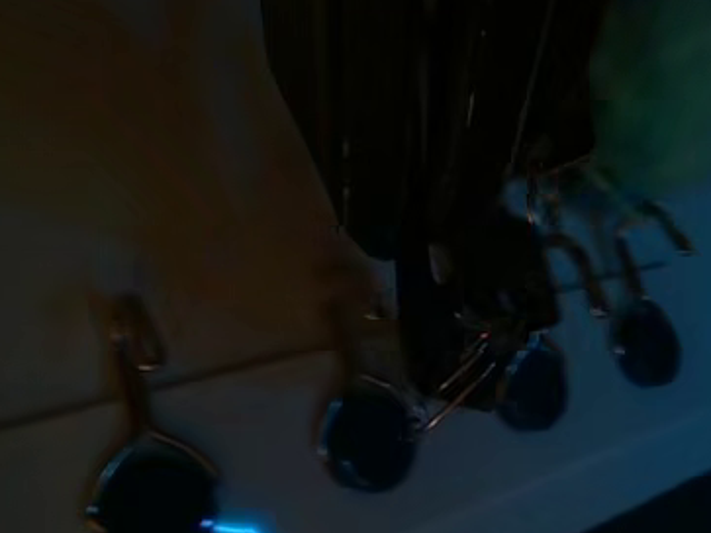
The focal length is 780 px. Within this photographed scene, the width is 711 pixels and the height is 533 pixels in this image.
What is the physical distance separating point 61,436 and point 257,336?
0.120 ft

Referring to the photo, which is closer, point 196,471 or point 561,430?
point 196,471

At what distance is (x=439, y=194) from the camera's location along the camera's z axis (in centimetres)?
9.0

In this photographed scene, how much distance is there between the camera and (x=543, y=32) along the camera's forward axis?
2.94 inches

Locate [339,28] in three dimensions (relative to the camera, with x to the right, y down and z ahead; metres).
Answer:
(-0.001, -0.021, 0.071)

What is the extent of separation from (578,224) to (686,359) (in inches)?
2.14

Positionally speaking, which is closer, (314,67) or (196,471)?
(314,67)

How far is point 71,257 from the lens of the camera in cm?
12.1

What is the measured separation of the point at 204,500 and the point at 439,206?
0.223 ft

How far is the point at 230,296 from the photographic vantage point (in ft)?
0.439

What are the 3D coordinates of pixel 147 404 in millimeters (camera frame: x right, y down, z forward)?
(-34, 23, 125)

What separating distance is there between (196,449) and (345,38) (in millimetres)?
80

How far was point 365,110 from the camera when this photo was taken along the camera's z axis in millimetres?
78

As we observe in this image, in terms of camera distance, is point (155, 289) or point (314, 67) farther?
point (155, 289)

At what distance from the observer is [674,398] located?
0.194 meters

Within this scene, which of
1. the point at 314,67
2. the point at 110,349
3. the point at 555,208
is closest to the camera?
the point at 314,67

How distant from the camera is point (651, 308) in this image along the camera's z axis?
7.03 inches

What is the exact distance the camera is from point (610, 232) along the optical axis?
17.5 cm

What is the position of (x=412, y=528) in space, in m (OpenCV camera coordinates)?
(0.011, 0.052, 0.150)

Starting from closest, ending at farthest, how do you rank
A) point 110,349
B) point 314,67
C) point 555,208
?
point 314,67, point 110,349, point 555,208

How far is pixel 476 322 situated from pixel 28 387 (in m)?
0.069

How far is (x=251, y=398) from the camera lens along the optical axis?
134mm

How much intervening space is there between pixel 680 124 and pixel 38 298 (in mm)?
117
